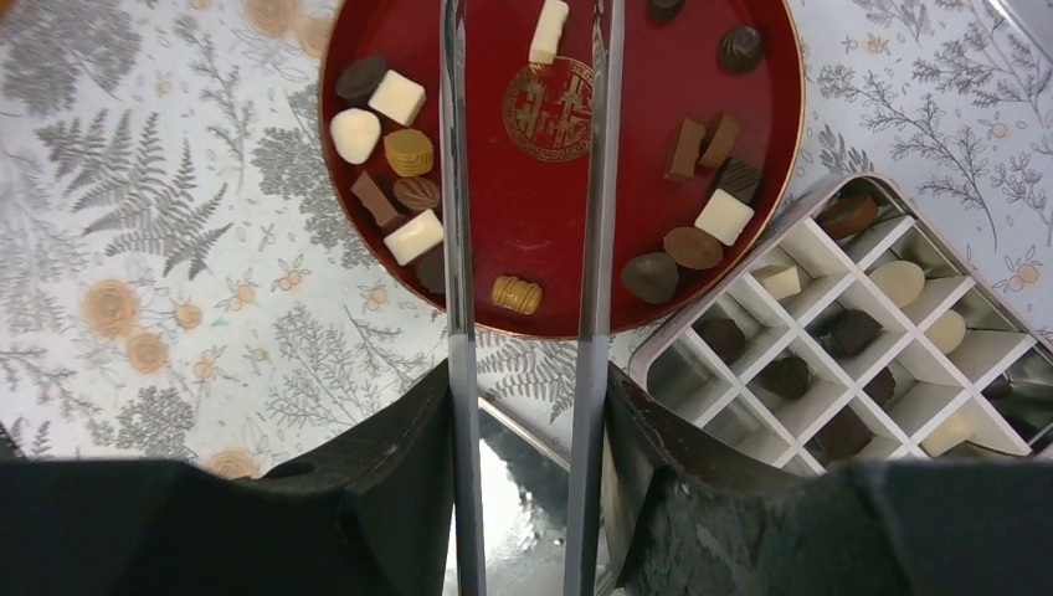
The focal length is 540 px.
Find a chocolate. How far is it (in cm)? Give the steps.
Position in the image: (692, 247)
Endpoints: (664, 248), (722, 248)
Span in the image = 722 - 664 = 58 px
True span ≈ 3.5 cm
Distance = focal length * true span / span in the image = 540 * 3.5 / 58 = 32.6 cm
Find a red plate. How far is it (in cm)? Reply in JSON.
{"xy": [528, 111], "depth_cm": 35.3}
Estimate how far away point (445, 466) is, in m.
0.109
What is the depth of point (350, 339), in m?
0.363
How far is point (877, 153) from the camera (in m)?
0.346
